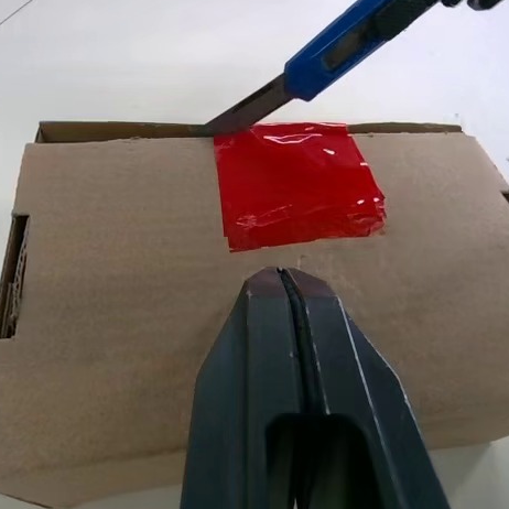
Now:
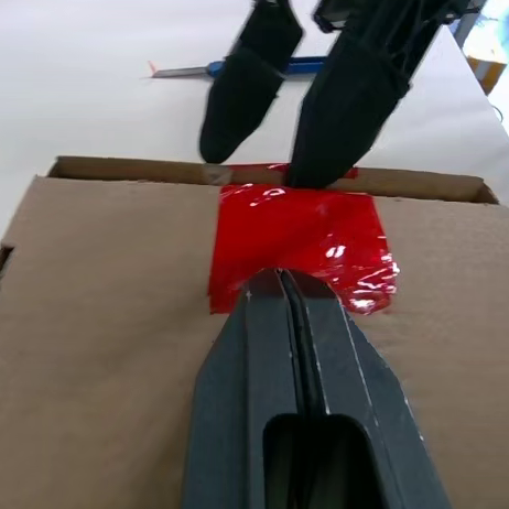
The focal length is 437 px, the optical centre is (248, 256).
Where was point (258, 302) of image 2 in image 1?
on the gripper
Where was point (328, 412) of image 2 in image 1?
on the gripper
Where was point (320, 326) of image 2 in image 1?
on the gripper
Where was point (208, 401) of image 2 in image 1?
on the gripper
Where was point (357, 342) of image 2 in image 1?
on the gripper
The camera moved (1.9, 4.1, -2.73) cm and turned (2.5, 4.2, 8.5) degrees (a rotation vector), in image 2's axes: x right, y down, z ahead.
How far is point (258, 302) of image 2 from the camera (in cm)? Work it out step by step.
Match in image 1: it moves with the camera, so can't triangulate
Depth by eye ≈ 7.2 cm
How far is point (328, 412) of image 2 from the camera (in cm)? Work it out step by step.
Match in image 1: it moves with the camera, so can't triangulate
Depth by eye ≈ 5.6 cm
